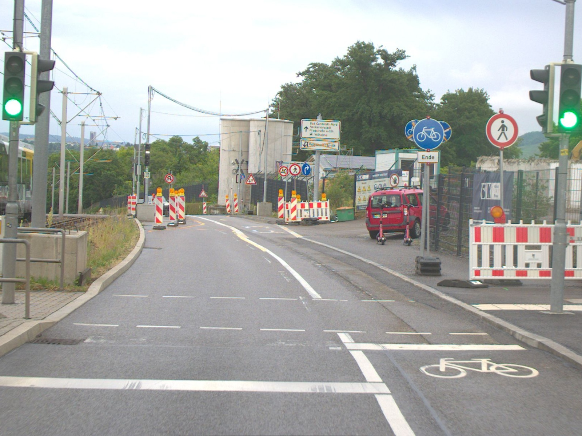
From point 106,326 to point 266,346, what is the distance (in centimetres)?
229

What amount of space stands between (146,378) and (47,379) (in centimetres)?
81

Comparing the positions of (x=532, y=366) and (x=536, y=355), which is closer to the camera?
(x=532, y=366)

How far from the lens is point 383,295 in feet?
62.7

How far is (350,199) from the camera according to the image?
2630 inches

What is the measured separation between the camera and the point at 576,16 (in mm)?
15708

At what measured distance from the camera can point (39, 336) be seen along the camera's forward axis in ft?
40.8

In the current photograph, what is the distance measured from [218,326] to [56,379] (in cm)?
422

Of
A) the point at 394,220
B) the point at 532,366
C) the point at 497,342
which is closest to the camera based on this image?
the point at 532,366

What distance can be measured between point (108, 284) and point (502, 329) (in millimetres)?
6741

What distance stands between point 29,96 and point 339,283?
7596 millimetres

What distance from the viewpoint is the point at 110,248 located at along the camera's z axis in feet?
83.1

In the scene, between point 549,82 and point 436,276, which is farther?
point 436,276

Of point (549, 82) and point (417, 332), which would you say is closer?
point (417, 332)

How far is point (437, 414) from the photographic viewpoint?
28.8 ft

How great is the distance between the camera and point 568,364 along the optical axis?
11.2 m

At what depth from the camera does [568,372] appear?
10741 millimetres

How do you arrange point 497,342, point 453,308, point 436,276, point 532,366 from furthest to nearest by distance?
point 436,276
point 453,308
point 497,342
point 532,366

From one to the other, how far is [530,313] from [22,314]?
632cm

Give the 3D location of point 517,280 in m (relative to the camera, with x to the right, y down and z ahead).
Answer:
(3.83, 1.05, 21.11)

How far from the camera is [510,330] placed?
1440 centimetres

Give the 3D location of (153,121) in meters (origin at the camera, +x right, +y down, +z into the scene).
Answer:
(-8.61, -5.99, 77.91)

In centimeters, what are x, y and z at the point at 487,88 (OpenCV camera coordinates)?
(333, -217, 2112)
